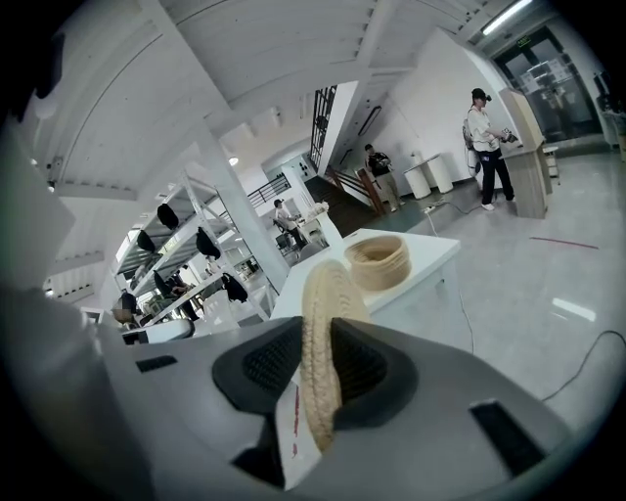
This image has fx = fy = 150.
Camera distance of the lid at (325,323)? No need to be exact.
Approx. 0.1 m.

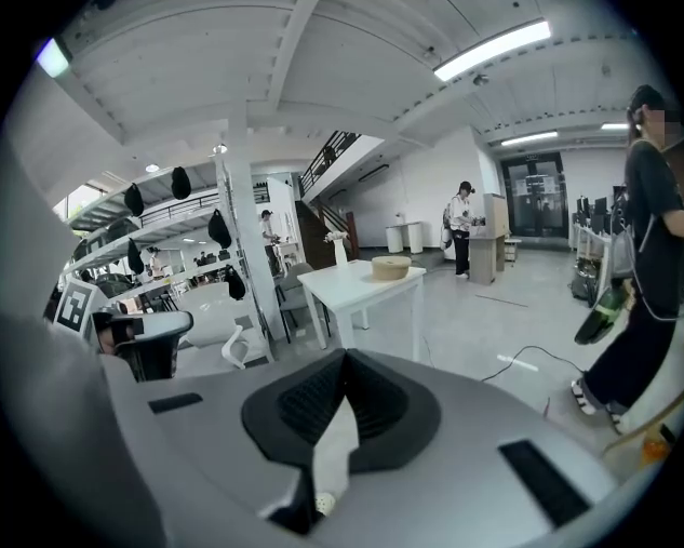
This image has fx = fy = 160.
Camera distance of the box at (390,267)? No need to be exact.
Approx. 0.8 m.

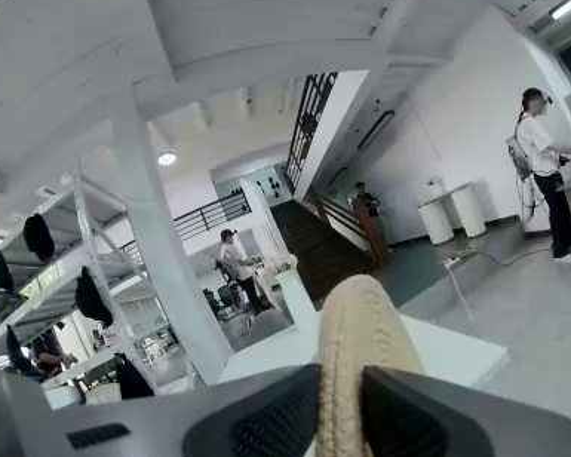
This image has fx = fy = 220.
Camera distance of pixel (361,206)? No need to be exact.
Approx. 3.6 m.

